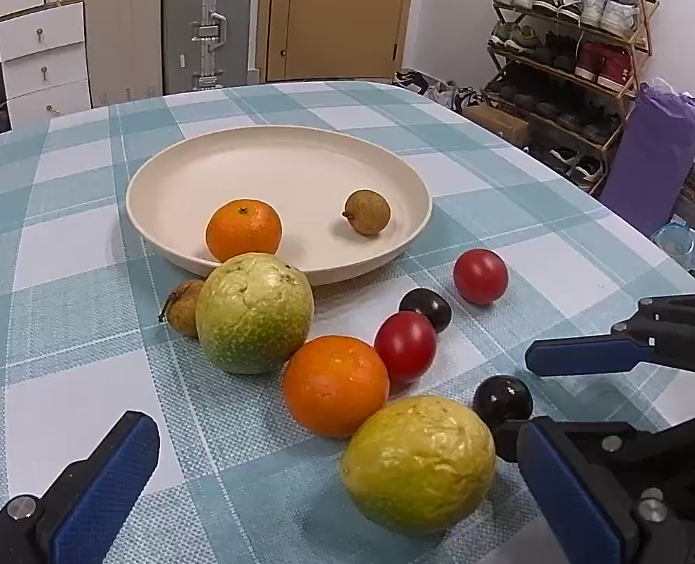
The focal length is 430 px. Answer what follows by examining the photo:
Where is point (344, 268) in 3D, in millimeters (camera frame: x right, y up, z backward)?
(-1, 7, -226)

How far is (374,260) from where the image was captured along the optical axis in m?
0.237

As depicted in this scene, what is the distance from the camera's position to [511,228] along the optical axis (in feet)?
1.117

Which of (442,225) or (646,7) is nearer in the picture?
(442,225)

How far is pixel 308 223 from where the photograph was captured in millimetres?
302

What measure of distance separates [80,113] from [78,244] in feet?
1.104

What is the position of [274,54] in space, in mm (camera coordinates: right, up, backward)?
(-404, 1283, -2169)

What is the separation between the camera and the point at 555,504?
86 mm

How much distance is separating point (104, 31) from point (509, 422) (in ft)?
6.081

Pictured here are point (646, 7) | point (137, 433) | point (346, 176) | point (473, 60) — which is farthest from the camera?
point (473, 60)

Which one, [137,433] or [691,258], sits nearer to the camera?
[137,433]

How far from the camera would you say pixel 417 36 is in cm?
241.3

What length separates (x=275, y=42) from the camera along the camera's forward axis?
2123mm

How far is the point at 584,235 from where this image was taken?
1.159 feet

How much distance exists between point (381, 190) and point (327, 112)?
0.730 ft

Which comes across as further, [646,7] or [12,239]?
[646,7]

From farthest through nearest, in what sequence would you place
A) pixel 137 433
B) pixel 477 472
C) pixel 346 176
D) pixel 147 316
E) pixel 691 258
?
pixel 691 258
pixel 346 176
pixel 147 316
pixel 477 472
pixel 137 433

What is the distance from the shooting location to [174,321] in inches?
7.83

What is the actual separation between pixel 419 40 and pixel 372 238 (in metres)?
2.642

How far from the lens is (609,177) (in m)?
1.475

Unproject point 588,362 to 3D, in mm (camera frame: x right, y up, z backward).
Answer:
(111, -37, -175)

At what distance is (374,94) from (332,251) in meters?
0.416

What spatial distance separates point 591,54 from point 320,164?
161.8 centimetres
